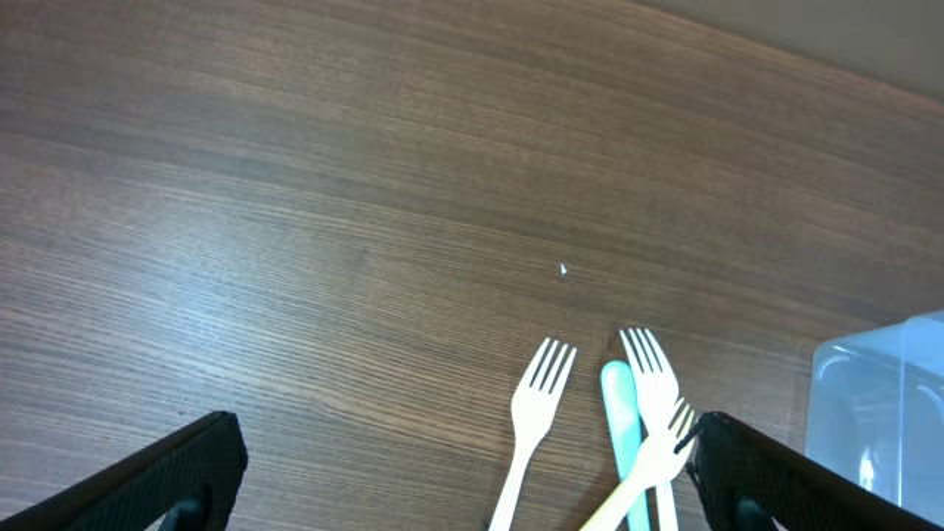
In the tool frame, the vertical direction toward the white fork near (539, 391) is down.
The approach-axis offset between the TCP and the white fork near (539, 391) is 6 inches.
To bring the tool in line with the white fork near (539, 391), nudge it right.
